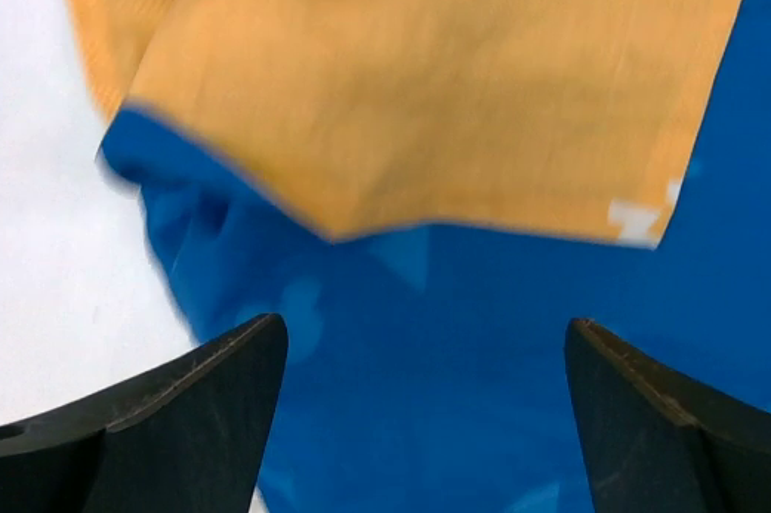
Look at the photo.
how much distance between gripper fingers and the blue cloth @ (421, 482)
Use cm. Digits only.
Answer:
16.8
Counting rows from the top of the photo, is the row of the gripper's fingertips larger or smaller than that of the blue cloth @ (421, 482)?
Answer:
smaller
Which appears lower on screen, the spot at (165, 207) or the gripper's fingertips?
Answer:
the gripper's fingertips
